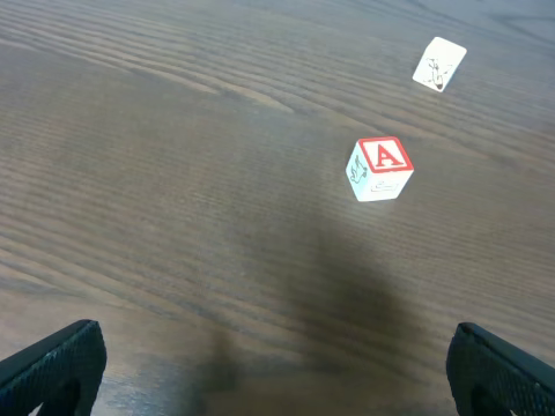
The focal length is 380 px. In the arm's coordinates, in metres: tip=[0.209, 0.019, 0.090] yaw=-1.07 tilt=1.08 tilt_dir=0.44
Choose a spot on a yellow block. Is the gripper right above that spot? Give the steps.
Yellow block: at (441, 64)
Spot straight below the gripper: (244, 404)
Gap right in the image ≈ 0.153 m
Gap up in the image ≈ 0.263 m
Image right, in the arm's axes = (cos(yaw), sin(yaw)) = (cos(-1.07), sin(-1.07)) = (0.480, -0.877)
Image up, in the arm's axes = (-sin(yaw), cos(yaw)) = (0.877, 0.480)
Move = gap right * image right + gap up * image up = 0.153 * (0.480, -0.877) + 0.263 * (0.877, 0.480) = (0.304, -0.008) m
Goal = tip + move = (0.209, 0.019) + (0.304, -0.008) = (0.513, 0.011) m
Distance to move = sqrt(0.304^2 + (-0.008)^2) = 0.304 m
Lined up (within 0.02 m)? 0.304 >= 0.02, so no
